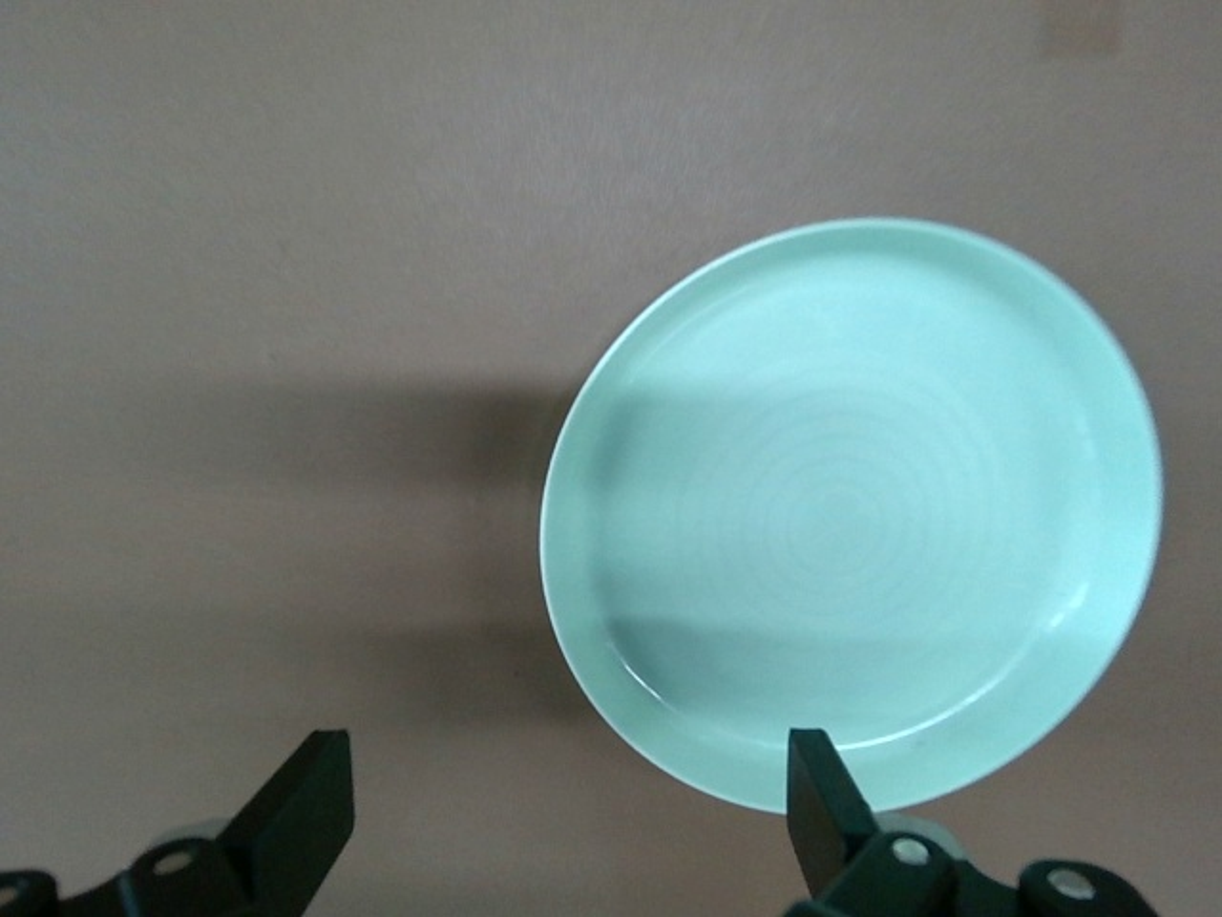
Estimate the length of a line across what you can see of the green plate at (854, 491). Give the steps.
True span ≈ 18.8 cm
Edges: (543, 515), (1159, 515)
Span in pixels = 1159 − 543 = 616 px
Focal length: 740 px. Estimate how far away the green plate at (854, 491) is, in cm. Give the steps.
Distance from the camera = focal length × true span / span in pixels = 740 × 18.8 / 616 = 22.6 cm
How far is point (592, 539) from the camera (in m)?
0.234
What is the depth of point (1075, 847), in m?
0.270
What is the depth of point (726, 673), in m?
0.247
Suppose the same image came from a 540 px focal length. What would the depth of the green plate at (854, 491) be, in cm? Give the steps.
Distance from the camera = focal length × true span / span in pixels = 540 × 18.8 / 616 = 16.5 cm
